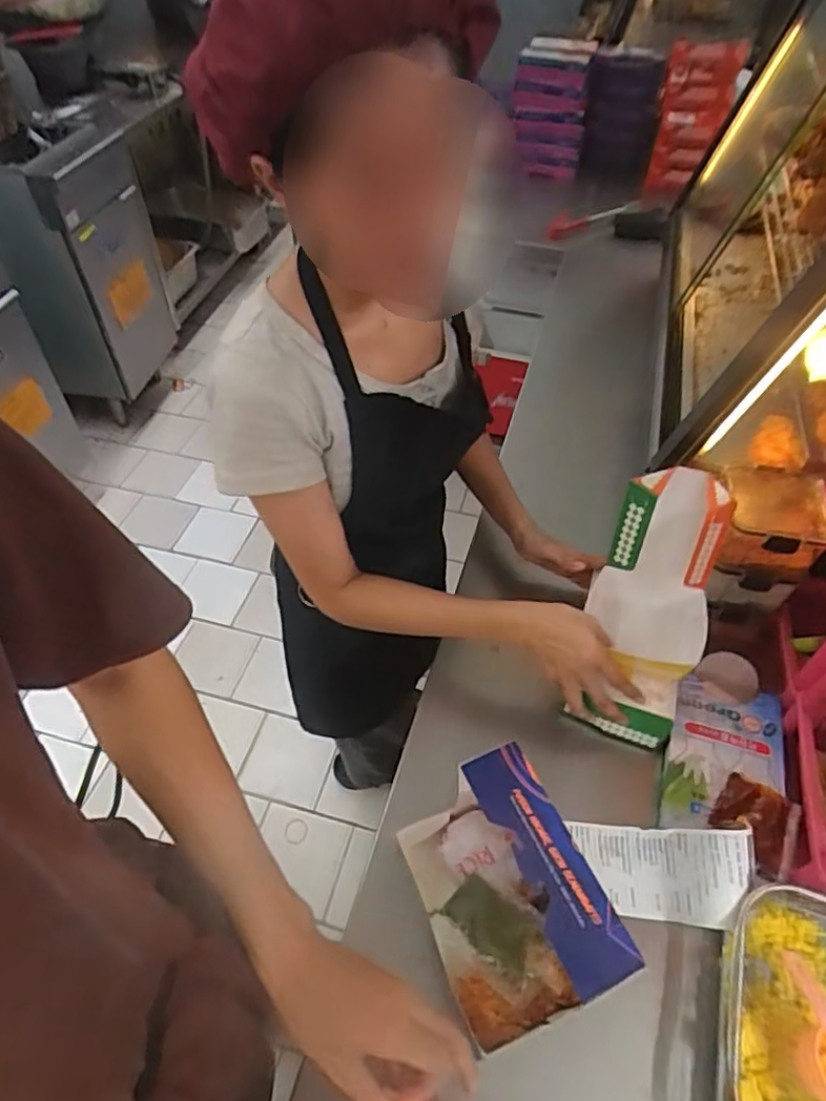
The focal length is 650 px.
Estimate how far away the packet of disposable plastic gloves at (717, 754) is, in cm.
67.1
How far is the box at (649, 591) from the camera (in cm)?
69.2
